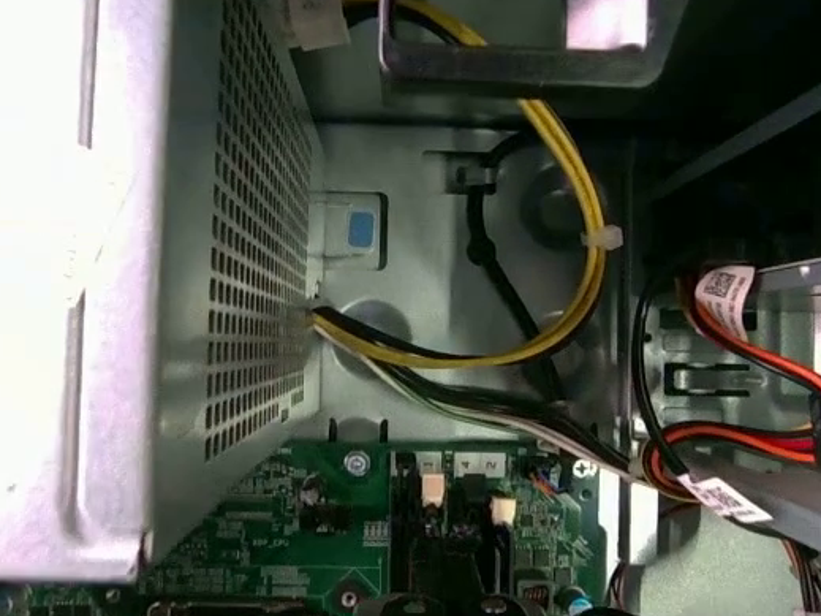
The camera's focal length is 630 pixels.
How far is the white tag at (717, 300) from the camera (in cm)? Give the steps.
Real span ~ 1.2 cm
Endpoints: (696, 298), (744, 303)
Span in the image = sqrt((744 - 696)**2 + (303 - 298)**2) = 48 px
Distance from the camera = focal length * real span / span in the image = 630 * 1.2 / 48 = 15.8 cm
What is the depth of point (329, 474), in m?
0.202
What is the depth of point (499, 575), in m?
0.187
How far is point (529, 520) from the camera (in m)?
0.202
